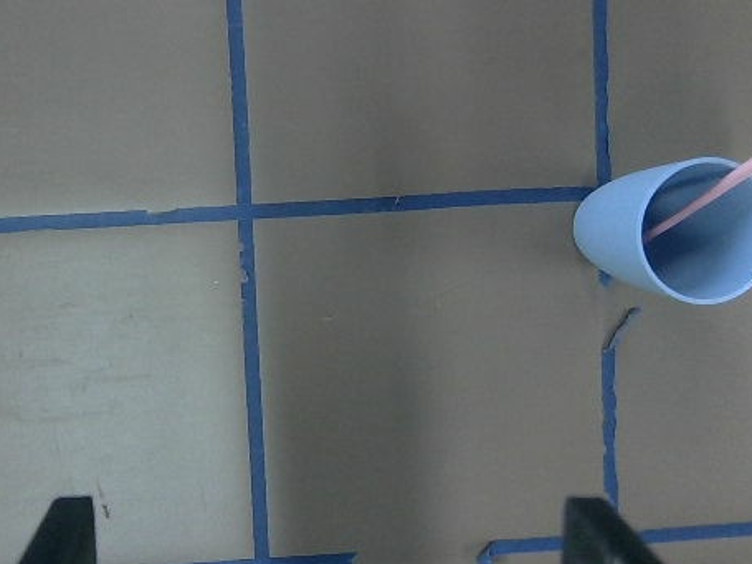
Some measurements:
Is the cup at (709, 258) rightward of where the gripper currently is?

Yes.

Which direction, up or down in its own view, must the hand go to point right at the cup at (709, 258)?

up

